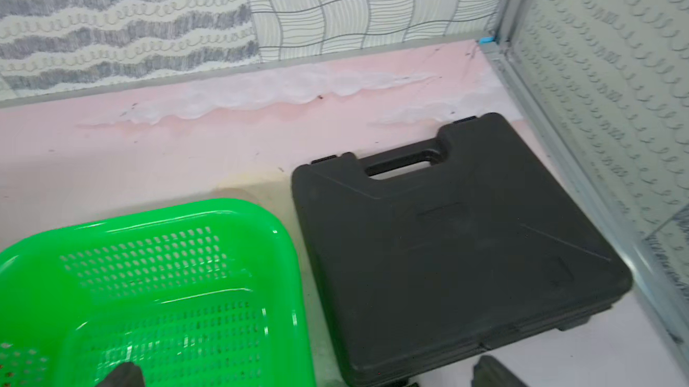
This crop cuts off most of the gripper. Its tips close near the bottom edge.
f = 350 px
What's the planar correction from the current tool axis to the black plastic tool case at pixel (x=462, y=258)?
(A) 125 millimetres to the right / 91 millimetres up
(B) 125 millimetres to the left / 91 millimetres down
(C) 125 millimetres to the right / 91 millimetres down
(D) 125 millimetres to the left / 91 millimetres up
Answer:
C
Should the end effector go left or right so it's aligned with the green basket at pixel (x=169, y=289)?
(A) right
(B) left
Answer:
B
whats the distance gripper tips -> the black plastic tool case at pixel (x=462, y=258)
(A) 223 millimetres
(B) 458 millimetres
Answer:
A
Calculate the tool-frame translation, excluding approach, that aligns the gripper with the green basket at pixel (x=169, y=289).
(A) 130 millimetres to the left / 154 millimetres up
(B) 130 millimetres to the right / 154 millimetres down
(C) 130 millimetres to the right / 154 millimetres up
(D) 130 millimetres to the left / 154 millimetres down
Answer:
D
